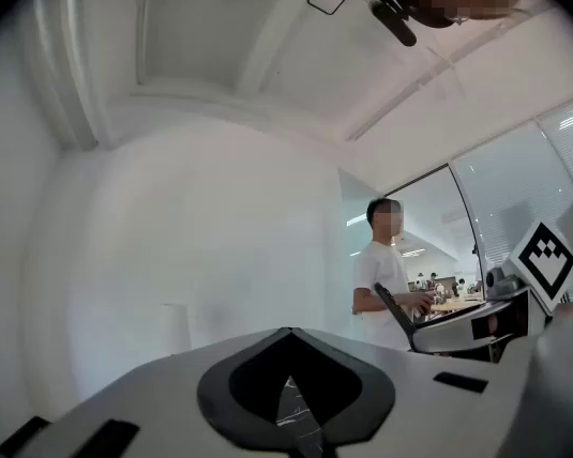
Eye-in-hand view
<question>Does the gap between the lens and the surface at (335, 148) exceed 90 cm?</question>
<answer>Yes.</answer>
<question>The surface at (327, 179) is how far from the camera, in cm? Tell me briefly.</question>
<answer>In camera coordinates, the surface at (327, 179) has a depth of 151.7 cm.</answer>
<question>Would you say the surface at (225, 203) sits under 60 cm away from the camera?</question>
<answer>No.</answer>
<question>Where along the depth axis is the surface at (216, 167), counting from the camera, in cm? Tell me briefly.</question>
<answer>The camera sees the surface at (216, 167) at a depth of 107.6 cm.</answer>
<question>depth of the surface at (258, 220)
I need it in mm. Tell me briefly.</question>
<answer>Relative to the camera, the surface at (258, 220) sits at a depth of 1076 mm.</answer>
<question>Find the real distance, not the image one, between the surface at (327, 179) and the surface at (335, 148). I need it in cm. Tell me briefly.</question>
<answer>From the surface at (327, 179) to the surface at (335, 148) it is 109.0 cm.</answer>
